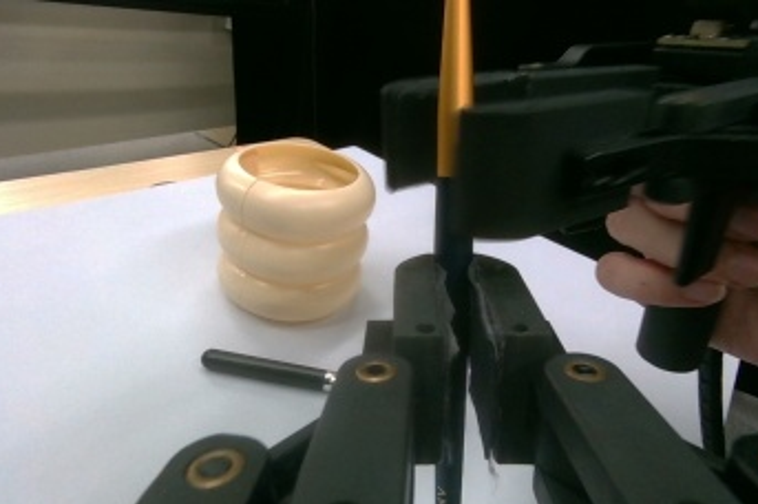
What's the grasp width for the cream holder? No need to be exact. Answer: 10 cm
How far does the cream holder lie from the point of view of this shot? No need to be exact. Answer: 28 cm
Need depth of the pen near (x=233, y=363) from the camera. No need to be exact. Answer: 28 cm
